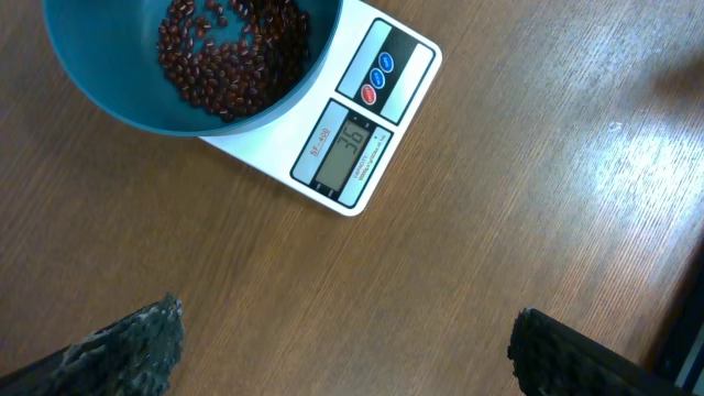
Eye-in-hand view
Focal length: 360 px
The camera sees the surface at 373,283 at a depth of 285 mm.
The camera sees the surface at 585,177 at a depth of 288 mm.
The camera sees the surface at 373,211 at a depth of 289 mm.
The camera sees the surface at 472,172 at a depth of 290 mm.
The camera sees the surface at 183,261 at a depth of 289 mm.
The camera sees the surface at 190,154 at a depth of 294 mm.
